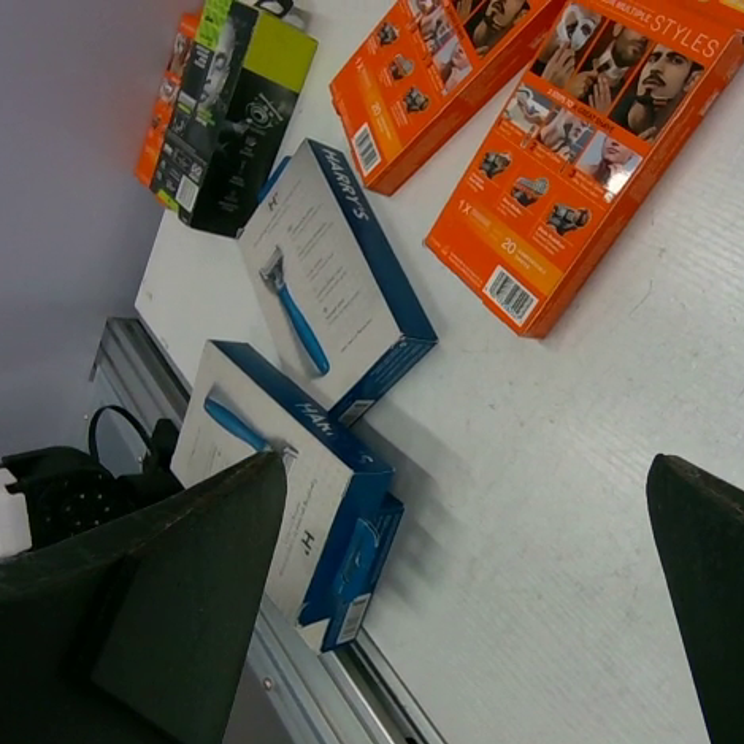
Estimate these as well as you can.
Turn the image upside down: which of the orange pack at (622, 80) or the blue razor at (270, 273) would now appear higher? The blue razor
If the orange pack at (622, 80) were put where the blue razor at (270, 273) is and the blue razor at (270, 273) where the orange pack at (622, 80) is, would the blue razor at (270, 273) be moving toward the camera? Yes
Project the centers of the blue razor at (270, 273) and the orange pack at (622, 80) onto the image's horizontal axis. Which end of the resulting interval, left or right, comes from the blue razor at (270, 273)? Left
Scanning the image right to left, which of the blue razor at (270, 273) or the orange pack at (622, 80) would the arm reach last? The blue razor
